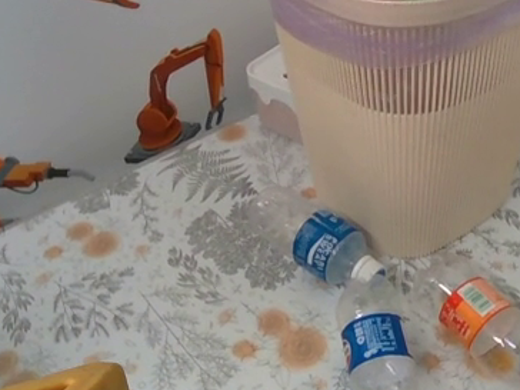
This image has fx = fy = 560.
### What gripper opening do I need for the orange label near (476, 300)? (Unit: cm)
Best guess: 5.2 centimeters.

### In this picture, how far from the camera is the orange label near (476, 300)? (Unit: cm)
49.0 centimeters.

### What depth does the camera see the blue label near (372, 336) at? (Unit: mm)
About 474 millimeters from the camera.

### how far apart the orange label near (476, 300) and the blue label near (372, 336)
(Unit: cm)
My estimate is 9.7 centimeters.

